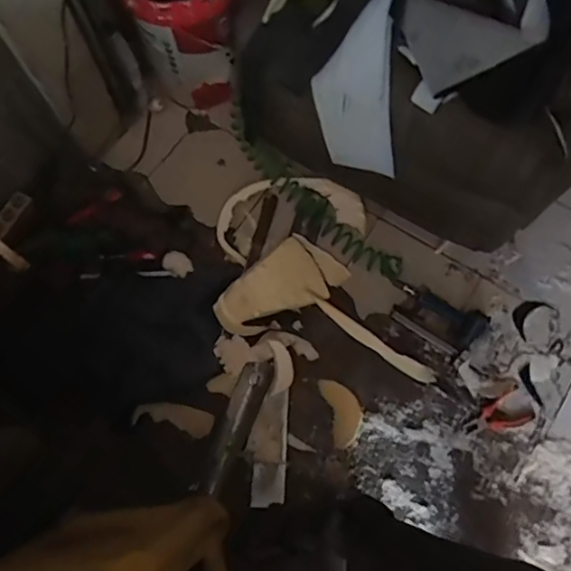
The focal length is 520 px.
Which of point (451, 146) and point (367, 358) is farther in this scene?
point (367, 358)

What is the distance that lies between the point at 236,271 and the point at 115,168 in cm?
45.1

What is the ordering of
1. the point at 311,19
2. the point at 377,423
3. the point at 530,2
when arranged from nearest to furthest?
the point at 530,2, the point at 311,19, the point at 377,423

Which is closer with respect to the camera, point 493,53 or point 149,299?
point 493,53

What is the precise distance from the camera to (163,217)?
1.35 meters

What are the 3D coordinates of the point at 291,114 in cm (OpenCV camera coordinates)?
(1.3, -36.6, 112.2)

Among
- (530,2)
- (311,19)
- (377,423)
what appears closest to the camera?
(530,2)

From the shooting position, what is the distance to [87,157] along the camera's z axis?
4.499 ft

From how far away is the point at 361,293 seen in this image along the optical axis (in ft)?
4.22

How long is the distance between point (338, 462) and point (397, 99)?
0.77 meters

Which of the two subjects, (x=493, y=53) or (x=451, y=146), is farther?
(x=451, y=146)

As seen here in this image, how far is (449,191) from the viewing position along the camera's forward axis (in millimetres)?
1081

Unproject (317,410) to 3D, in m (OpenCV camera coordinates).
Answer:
(0.073, 0.285, 1.196)

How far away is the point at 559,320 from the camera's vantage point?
1268 millimetres

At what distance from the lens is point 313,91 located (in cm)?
104.3

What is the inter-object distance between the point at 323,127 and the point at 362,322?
0.47 m

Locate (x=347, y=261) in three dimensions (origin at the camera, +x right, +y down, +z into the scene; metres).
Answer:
(0.153, -0.059, 1.300)

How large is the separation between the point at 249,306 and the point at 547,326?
0.72m

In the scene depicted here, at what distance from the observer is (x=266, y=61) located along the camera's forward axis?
1037 mm

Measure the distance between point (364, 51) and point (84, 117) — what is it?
711mm

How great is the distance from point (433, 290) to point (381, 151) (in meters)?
0.42

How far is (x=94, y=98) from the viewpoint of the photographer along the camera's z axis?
1279 mm

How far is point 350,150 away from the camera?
1.12m
